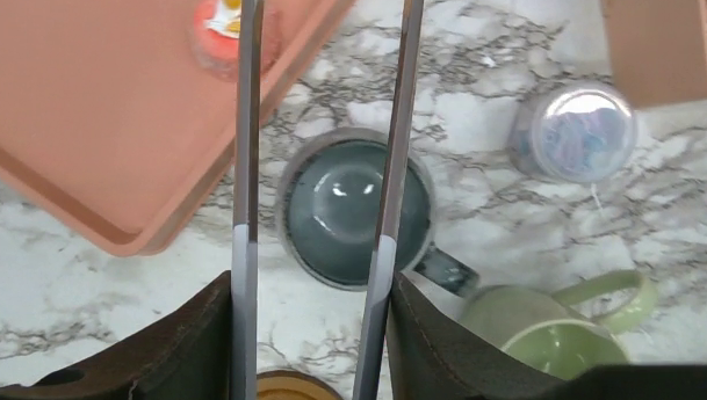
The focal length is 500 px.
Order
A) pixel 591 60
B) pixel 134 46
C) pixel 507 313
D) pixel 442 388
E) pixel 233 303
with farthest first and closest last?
pixel 591 60
pixel 134 46
pixel 507 313
pixel 233 303
pixel 442 388

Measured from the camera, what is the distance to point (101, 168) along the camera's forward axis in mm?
326

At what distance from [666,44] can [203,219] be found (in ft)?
0.992

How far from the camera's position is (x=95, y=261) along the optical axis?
346 mm

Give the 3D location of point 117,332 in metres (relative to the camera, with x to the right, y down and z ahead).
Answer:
(-0.169, 0.095, 0.350)

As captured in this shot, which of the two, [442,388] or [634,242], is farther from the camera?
[634,242]

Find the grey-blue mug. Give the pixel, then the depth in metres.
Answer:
(355, 211), 0.340 metres

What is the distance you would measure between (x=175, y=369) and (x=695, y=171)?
38.3 centimetres

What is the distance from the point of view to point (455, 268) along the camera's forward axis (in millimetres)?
276

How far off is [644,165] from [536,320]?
0.156 meters

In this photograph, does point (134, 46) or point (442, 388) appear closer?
point (442, 388)

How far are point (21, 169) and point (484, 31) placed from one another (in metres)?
0.316

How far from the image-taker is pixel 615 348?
274mm

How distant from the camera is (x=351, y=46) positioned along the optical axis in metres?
0.340

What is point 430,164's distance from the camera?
0.347 m

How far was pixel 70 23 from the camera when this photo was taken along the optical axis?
318 mm

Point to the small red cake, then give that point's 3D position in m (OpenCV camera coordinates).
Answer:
[225, 19], at (-0.073, -0.103, 0.288)

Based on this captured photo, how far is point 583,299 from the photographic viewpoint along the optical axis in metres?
0.327

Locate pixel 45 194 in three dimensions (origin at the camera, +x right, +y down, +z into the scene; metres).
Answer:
(-0.193, -0.004, 0.308)
